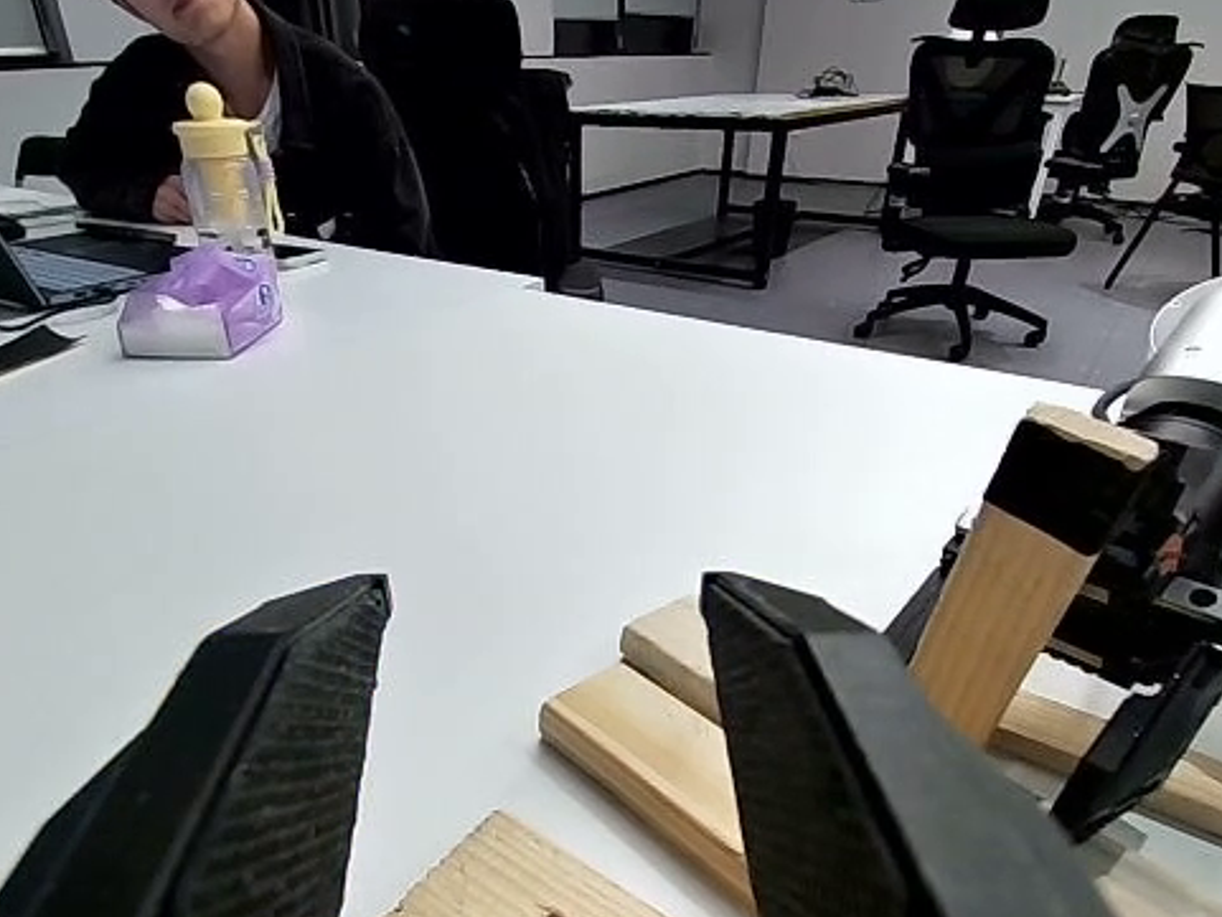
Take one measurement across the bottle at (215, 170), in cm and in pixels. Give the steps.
Actual size ≈ 7.5 cm
Opposite edges: (185, 176), (260, 162)
Size in the image = √((260 - 185)² + (176 - 162)²) = 76 px
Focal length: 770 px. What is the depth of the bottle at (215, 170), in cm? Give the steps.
Distance from the camera = focal length · actual size / size in the image = 770 · 7.5 / 76 = 76.0 cm
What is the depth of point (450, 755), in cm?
27.0
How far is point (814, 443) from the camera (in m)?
0.475
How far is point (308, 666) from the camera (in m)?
0.075
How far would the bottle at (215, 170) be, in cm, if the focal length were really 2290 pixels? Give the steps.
Distance from the camera = focal length · actual size / size in the image = 2290 · 7.5 / 76 = 226.0 cm
